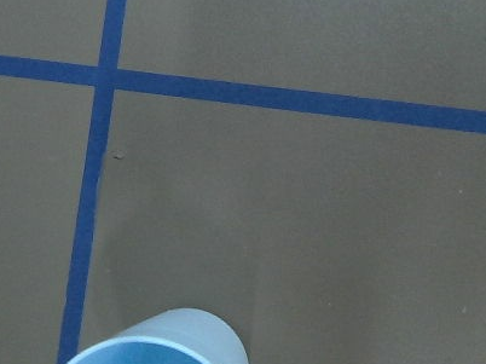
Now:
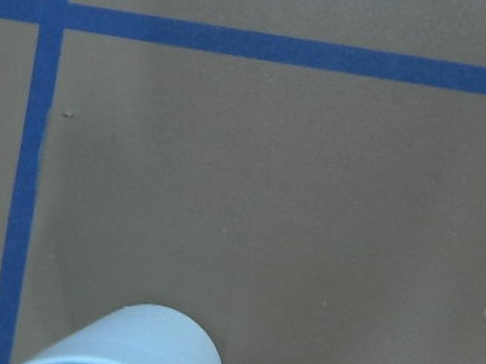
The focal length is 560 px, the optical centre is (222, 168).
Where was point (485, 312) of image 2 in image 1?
[463, 308]
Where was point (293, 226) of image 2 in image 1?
[301, 241]
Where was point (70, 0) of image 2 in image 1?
[119, 67]
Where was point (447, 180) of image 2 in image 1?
[426, 200]
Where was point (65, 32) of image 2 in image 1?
[115, 92]
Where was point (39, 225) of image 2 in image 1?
[97, 246]
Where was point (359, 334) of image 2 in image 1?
[359, 329]
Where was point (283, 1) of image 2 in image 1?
[286, 61]
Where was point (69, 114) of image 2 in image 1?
[120, 156]
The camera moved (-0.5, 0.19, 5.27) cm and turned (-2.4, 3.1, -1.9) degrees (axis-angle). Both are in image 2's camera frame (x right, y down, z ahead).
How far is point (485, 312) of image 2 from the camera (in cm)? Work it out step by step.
Match in image 1: (463, 308)
Lens distortion: small
With the camera's turn undone = (463, 308) rotated by (2.4, -3.1, 1.9) degrees = (422, 288)
Shift in x = 422 − 485 = -63 px
Pixels from centre = 422 − 222 = 200 px
Depth = (focal length × move right − pixels from centre × move ahead) / shift = (560 × (-0.5) − 200 × 5.27) / (-63) = (-280 − 1054) / (-63) = -1334 / (-63) = 21.2 cm
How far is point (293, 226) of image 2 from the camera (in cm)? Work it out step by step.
Match in image 1: (301, 241)
Lens distortion: small
With the camera's turn undone = (301, 241) rotated by (2.4, -3.1, 1.9) degrees = (268, 219)
Shift in x = 268 − 293 = -25 px
Pixels from centre = 268 − 222 = 46 px
Depth = (focal length × move right − pixels from centre × move ahead) / shift = (560 × (-0.5) − 46 × 5.27) / (-25) = (-280 − 242.42) / (-25) = -522.42 / (-25) = 20.9 cm
